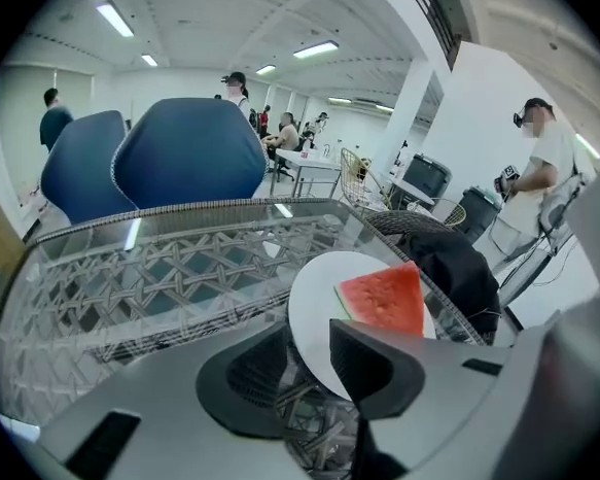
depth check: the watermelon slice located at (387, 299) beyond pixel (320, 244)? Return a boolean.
false
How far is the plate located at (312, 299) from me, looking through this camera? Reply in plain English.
The depth is 129 mm.
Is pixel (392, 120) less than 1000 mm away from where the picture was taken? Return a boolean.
false
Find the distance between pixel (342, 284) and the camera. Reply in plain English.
It's about 137 mm away.
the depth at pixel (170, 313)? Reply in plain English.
The camera is 102 mm from pixel (170, 313).
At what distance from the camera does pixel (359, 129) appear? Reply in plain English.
The camera is 4473 mm from pixel (359, 129).
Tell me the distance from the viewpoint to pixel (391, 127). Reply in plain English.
It's about 1682 mm away.
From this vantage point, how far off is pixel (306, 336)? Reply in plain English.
Close to 105 mm.
